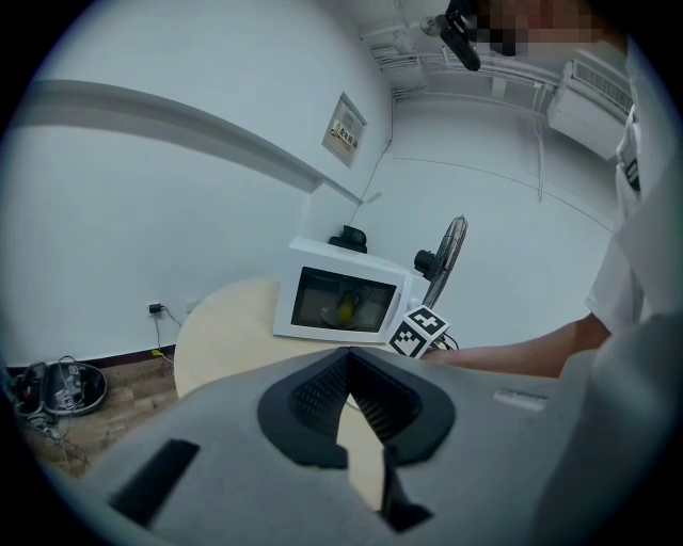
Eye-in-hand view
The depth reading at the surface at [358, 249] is 1.72 m.
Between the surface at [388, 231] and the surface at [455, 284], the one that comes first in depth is the surface at [455, 284].
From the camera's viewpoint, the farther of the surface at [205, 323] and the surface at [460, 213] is the surface at [460, 213].
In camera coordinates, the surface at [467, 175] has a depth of 1.23 m.
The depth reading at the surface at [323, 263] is 0.38 m.
